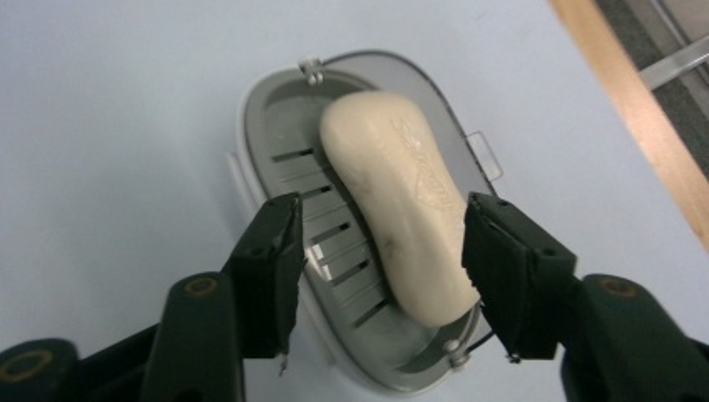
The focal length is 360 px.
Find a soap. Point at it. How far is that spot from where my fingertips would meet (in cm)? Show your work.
Where the fingertips would meet: pixel (382, 222), depth ~ 11.2 cm
Soap: pixel (380, 146), depth ~ 14.3 cm
Forward = object depth - fingertip depth = 14.3 - 11.2 = 3.1 cm
Right of the fingertips ~ 0.2 cm
Down from the fingertips ~ -2.8 cm
Distance = sqrt(forward**2 + right**2 + down**2) = sqrt(3.1**2 + 0.2**2 + (-2.8)**2) = 4.2 cm
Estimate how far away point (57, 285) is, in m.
0.15
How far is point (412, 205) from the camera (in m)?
0.14
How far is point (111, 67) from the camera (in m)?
0.17
